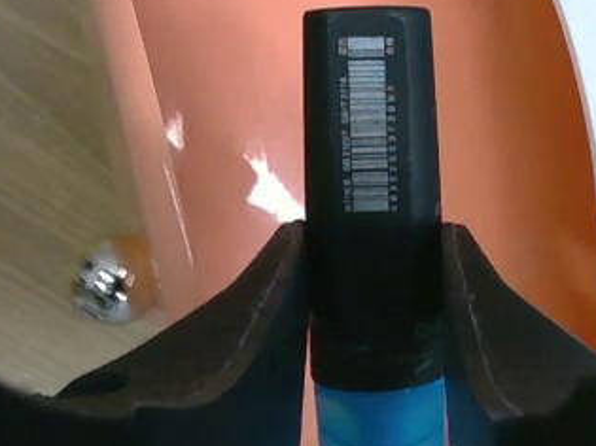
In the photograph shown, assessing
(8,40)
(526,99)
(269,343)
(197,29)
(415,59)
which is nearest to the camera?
(269,343)

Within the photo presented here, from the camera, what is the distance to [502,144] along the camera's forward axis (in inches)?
9.89

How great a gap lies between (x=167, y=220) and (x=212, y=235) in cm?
5.7

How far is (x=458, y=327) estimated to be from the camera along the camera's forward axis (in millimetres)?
93

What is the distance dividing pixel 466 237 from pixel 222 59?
0.111 meters

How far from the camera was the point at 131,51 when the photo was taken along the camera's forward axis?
0.156 m

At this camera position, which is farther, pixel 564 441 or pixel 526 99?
pixel 526 99

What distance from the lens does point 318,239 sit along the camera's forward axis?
0.443ft

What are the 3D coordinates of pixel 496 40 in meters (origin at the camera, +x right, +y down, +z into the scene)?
(0.068, -0.062, 0.244)

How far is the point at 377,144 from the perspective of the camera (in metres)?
0.131

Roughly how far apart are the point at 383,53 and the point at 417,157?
0.77 inches

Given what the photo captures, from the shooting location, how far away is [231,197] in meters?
0.222

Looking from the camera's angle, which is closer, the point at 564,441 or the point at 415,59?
the point at 564,441

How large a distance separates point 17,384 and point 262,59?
24.3 centimetres

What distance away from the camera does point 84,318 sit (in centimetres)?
39.6

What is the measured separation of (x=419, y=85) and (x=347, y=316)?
43 millimetres

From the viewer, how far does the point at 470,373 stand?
7.6 cm

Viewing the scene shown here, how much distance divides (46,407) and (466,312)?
0.062 meters

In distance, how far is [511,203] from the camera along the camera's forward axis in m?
0.255

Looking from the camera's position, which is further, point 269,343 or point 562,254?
point 562,254

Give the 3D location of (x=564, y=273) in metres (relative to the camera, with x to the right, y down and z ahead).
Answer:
(0.096, 0.018, 0.260)

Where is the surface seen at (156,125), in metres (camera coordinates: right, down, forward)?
(-0.029, -0.020, 0.157)

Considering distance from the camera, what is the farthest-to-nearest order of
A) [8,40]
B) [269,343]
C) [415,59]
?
[8,40] → [415,59] → [269,343]
